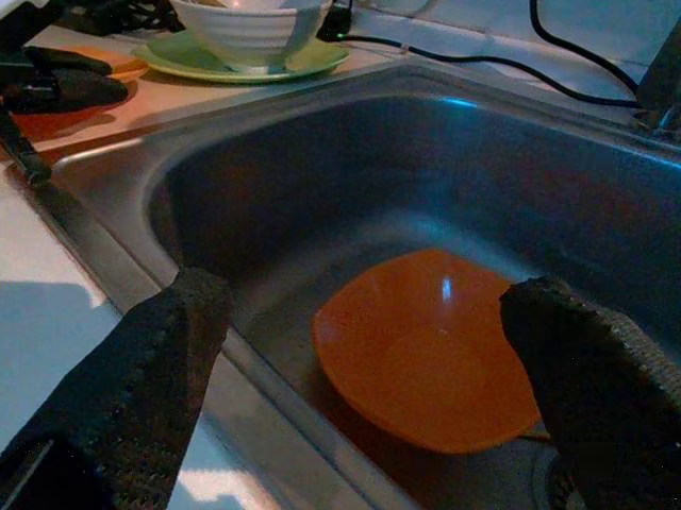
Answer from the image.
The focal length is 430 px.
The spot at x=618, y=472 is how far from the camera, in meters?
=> 0.068 m
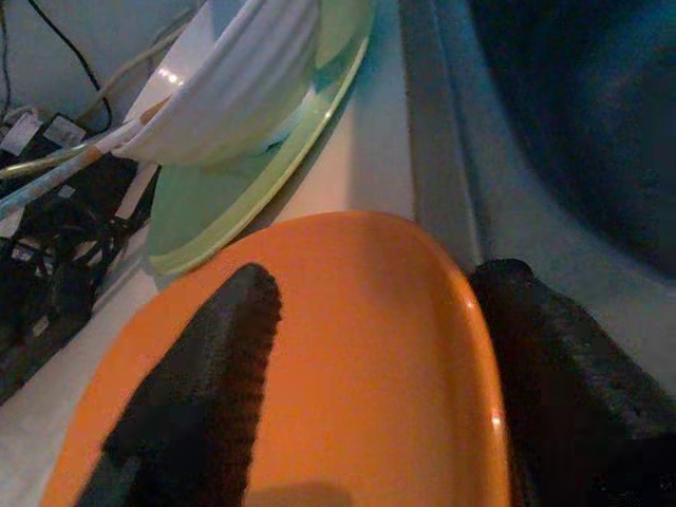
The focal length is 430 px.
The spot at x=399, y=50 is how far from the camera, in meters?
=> 0.210 m
